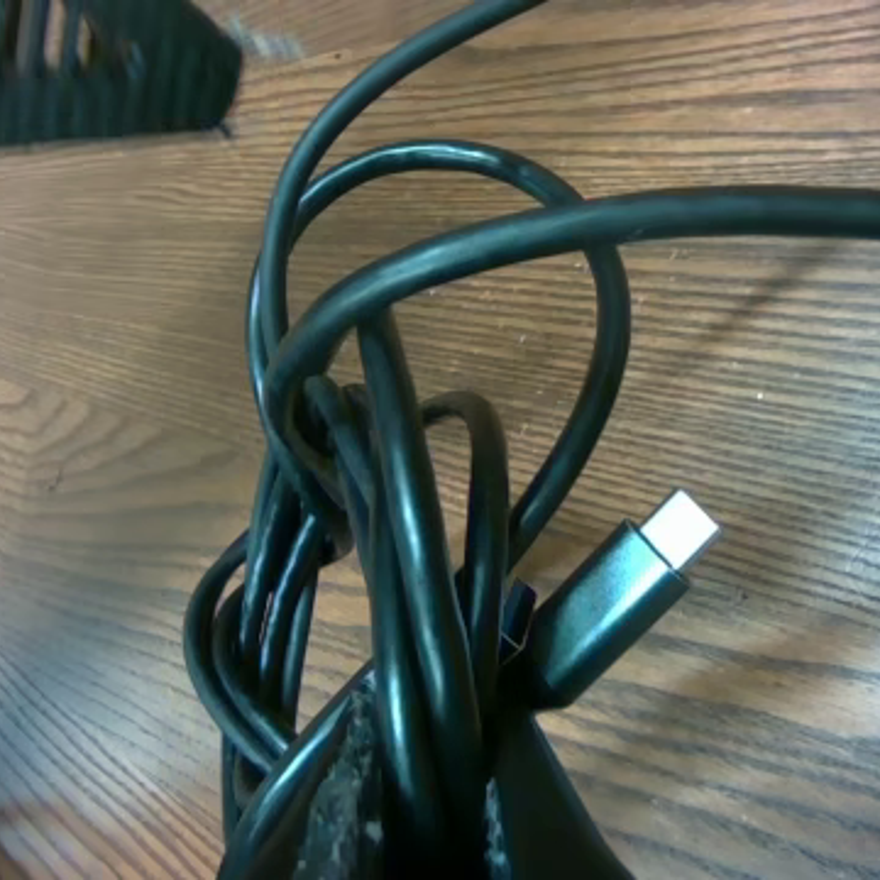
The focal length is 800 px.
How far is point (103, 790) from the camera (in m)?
0.296
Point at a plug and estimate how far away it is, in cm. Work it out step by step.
Pixel: (624, 587)
Edges: (579, 570), (641, 632)
Size in pixels = √((641 − 579)² + (632 − 570)²) = 88 px
Physical size ≈ 1.1 cm
Distance = focal length × physical size ÷ size in pixels = 800 × 1.1 ÷ 88 = 10.0 cm
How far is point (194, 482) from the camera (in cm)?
30.7
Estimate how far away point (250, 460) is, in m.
0.289
